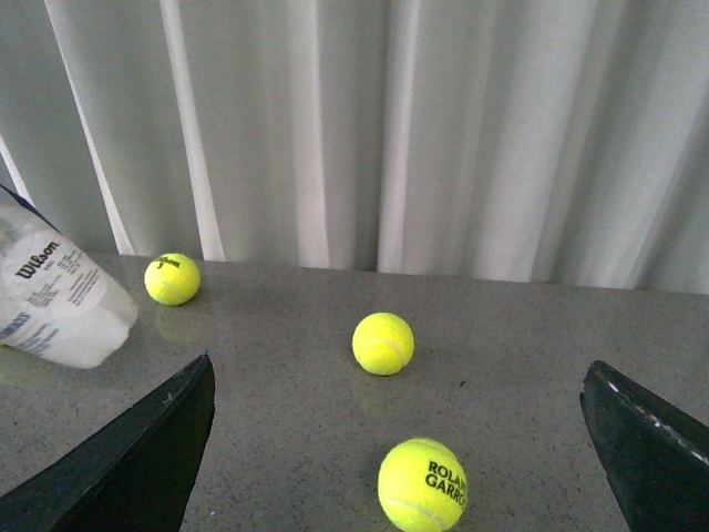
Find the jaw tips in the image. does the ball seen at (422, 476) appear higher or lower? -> lower
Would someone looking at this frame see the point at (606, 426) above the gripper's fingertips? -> no
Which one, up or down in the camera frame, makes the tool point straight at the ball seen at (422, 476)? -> down
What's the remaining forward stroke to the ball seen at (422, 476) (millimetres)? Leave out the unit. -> 126
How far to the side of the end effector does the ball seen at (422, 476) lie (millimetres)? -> right by 41
